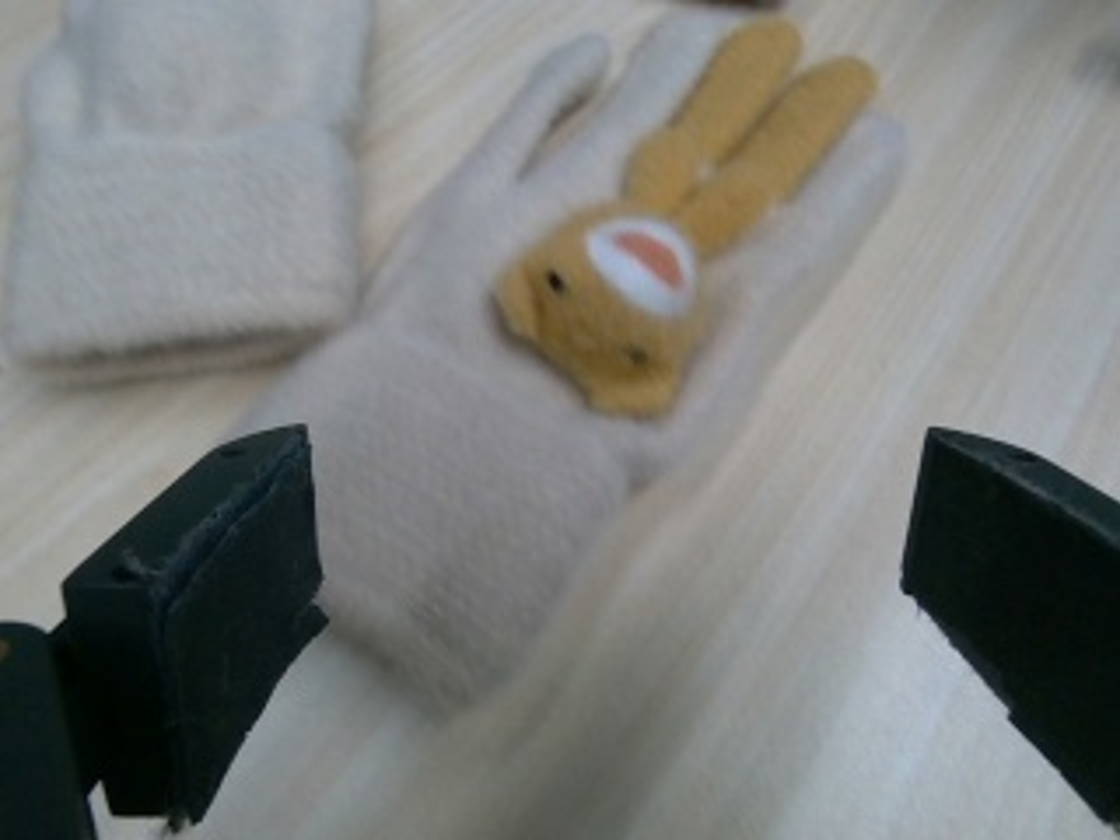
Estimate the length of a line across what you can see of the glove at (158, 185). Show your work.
Real span ≈ 7.3 cm
Opposite edges: (22, 179), (354, 196)
Span in pixels = √((354 − 22)² + (196 − 179)²) = 332 px
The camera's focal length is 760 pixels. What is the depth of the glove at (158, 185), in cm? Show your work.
Depth = focal length × real span / span in pixels = 760 × 7.3 / 332 = 16.7 cm
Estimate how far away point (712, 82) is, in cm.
20.0
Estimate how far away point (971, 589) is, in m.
0.084
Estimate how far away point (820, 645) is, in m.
0.145
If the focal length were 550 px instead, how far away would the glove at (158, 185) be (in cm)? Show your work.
Depth = focal length × real span / span in pixels = 550 × 7.3 / 332 = 12.1 cm
